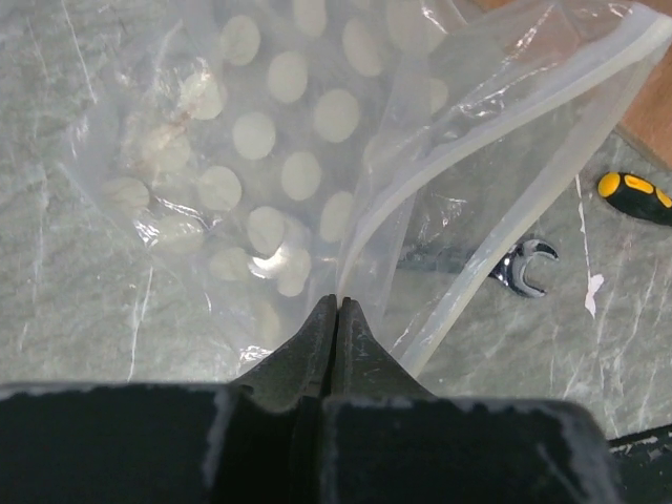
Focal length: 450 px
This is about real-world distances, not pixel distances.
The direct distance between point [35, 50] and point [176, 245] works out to 14.3 cm.
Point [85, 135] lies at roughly 29.2 cm from the camera.
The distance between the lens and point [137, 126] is 29.3 cm.
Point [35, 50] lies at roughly 28.4 cm from the camera.
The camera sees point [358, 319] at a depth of 11.9 cm.
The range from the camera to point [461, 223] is 31.3 cm.
